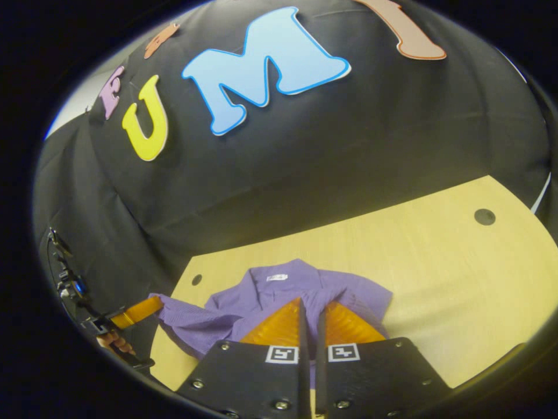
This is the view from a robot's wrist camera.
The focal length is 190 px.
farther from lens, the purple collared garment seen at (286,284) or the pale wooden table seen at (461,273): purple collared garment
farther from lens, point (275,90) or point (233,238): point (233,238)
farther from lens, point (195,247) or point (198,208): point (195,247)
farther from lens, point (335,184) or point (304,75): point (335,184)
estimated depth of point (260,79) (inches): 11.5
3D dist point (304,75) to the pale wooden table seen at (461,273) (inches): 19.1
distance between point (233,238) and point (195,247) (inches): 9.6
